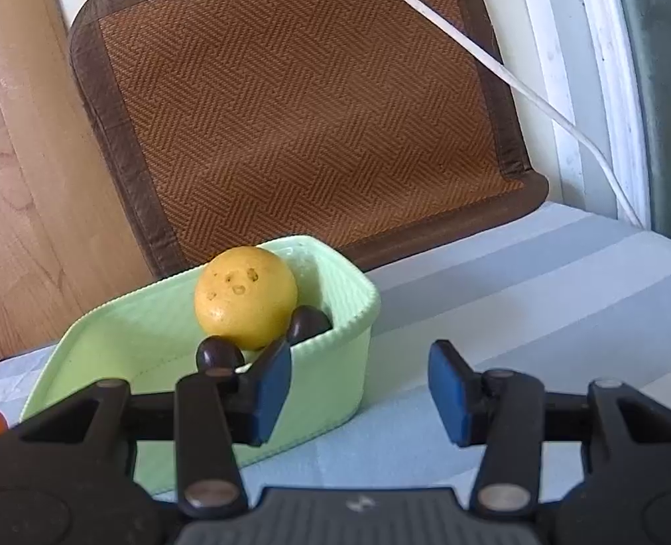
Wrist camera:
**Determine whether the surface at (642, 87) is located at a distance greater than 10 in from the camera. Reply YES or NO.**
YES

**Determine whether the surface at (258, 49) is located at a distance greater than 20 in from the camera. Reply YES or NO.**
NO

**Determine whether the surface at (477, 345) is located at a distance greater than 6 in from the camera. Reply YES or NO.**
YES

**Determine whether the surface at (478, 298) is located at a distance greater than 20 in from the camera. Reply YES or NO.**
NO

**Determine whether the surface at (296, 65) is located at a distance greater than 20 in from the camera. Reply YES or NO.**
NO

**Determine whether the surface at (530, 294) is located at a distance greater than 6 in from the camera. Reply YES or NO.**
YES

